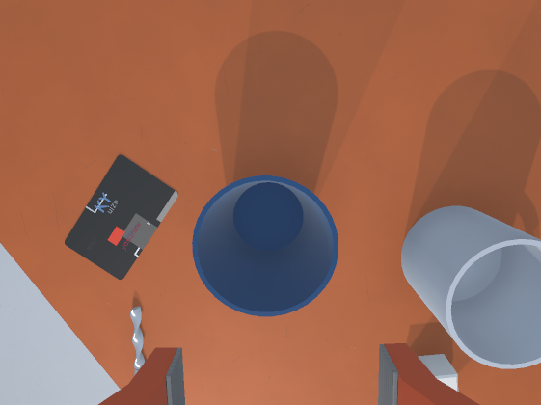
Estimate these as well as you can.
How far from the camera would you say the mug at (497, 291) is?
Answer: 0.335 metres
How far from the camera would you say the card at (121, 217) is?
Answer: 0.346 metres
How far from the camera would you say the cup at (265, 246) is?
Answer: 0.345 metres
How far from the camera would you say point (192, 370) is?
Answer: 0.370 metres
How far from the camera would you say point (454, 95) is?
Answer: 0.326 metres
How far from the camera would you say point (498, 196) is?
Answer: 0.339 metres
